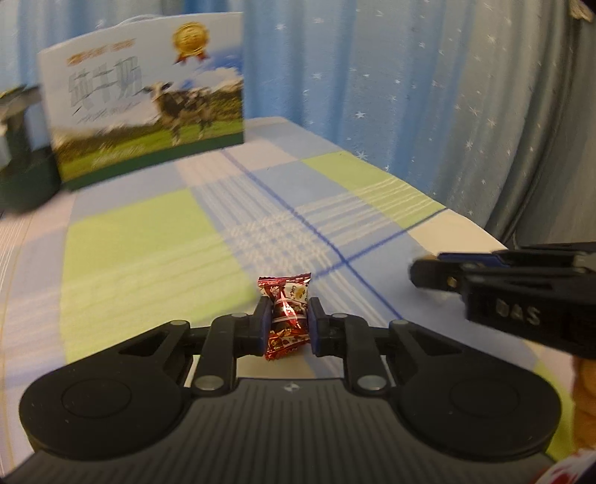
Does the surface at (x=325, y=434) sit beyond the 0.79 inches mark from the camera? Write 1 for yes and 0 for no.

1

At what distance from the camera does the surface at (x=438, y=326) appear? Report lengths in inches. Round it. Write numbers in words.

Seven inches

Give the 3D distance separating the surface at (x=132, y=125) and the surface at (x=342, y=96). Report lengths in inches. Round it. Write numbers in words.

Nineteen inches

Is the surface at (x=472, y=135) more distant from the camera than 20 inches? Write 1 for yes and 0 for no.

1

